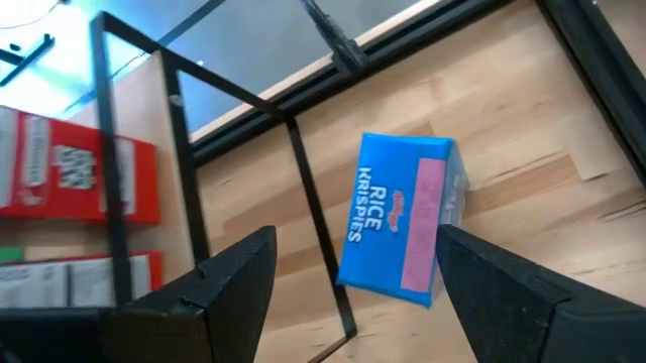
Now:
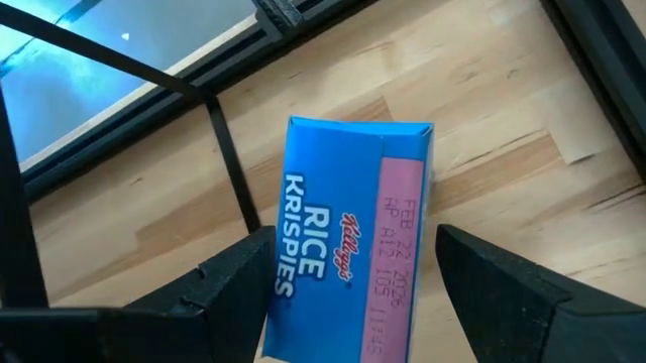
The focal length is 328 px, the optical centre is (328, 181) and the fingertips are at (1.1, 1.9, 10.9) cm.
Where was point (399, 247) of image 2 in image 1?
[428, 212]
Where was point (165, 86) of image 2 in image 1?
[258, 108]
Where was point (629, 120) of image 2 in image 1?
[634, 146]
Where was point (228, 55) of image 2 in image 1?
[308, 86]
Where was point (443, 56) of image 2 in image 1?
[480, 91]
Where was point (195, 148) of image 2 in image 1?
[274, 159]
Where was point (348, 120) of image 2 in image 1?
[402, 135]
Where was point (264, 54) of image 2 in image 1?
[336, 86]
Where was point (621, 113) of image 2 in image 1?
[628, 140]
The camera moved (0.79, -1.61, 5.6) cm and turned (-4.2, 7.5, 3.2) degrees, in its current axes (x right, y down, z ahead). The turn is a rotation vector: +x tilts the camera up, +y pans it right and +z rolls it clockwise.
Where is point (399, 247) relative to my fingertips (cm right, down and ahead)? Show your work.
Same point in image 1: (428, 212)
Lens distortion: small
Corrected for the turn = (428, 212) rotated by (4.2, -7.5, -3.2) degrees = (383, 183)
Disparity in y = 183 - 247 = -64 px
Pixels from centre = 183 - 181 = 2 px
Depth = (focal length * move down - pixels from centre * move ahead) / disparity = (328 * (-1.61) - 2 * 5.6) / (-64) = (-528.08 - 11.2) / (-64) = -539.28 / (-64) = 8.4 cm
Right of the camera = (x - centre x) * depth / focal length = (399 - 328) * 8.4 / 328 = 1.8 cm
Down from the camera = (y - centre y) * depth / focal length = (247 - 181) * 8.4 / 328 = 1.7 cm
From the fingertips = (right, down, depth) - fingertips = (1.8, 1.7, 8.4) - (1.1, 1.9, 10.9) = (0.7, -0.2, -2.5) cm
Is that point where the fingertips would close? maybe
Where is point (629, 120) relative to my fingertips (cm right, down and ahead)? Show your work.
Same point in image 1: (634, 146)
Lens distortion: small
Corrected for the turn = (634, 146) rotated by (4.2, -7.5, -3.2) degrees = (562, 112)
Disparity in x = 562 - 629 = -67 px
Pixels from centre = 562 - 328 = 234 px
Depth = (focal length * move right - pixels from centre * move ahead) / disparity = (328 * 0.79 - 234 * 5.6) / (-67) = (259.12 - 1310.4) / (-67) = -1051.28 / (-67) = 15.7 cm
Right of the camera ≈ 14.6 cm
Down from the camera ≈ -3.0 cm
From the fingertips = (right, down, depth) - fingertips = (14.6, -3.0, 15.7) - (1.1, 1.9, 10.9) = (13.5, -4.9, 4.8) cm
Is that point where the fingertips would close? no
